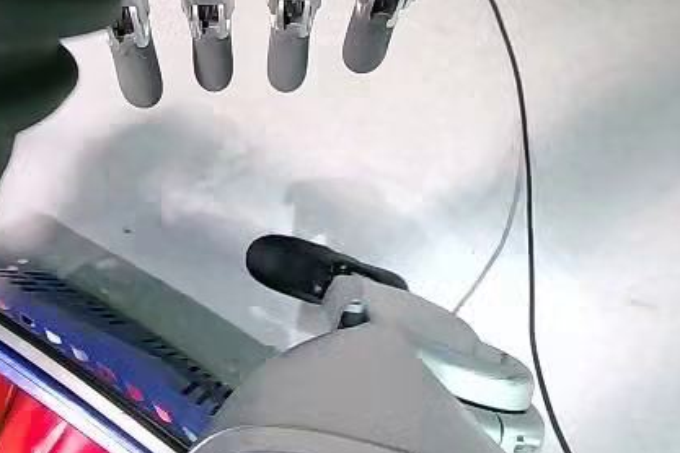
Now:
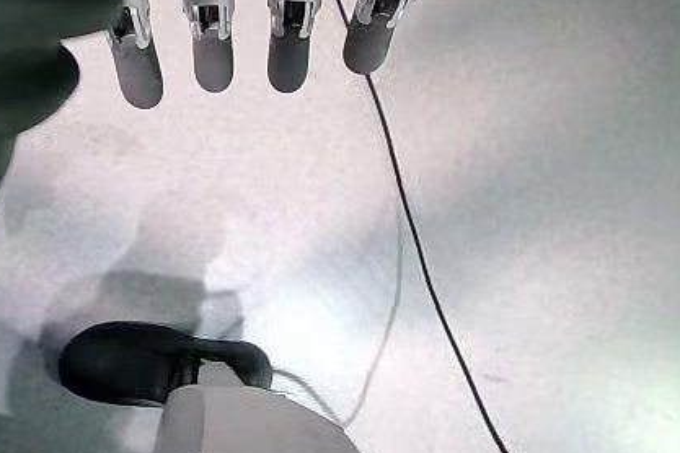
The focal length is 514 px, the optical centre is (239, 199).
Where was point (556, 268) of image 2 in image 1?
out of view
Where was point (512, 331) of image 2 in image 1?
[660, 261]
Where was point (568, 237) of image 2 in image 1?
out of view
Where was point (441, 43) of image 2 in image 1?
out of view
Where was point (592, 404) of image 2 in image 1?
out of view
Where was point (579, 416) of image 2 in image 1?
out of view
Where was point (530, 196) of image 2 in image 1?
out of view
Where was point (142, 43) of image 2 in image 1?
on the gripper
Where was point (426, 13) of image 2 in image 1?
out of view
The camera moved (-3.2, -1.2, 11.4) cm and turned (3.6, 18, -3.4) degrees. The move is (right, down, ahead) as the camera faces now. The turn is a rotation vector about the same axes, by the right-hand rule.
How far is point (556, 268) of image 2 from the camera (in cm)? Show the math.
Match in image 1: out of view, so can't triangulate
Depth ≈ 53.9 cm
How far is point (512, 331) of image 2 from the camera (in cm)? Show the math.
Match in image 1: (660, 261)
Lens distortion: small
With the camera's turn undone = (660, 261) rotated by (-3.6, -18, 3.4) degrees = (438, 298)
Disparity in x = 438 - 512 = -74 px
Pixels from centre = 438 - 239 = 199 px
Depth = (focal length * move right - pixels from centre * move ahead) / disparity = (514 * (-3.2) - 199 * 11.4) / (-74) = (-1644.8 - 2268.6) / (-74) = -3913.4 / (-74) = 52.9 cm
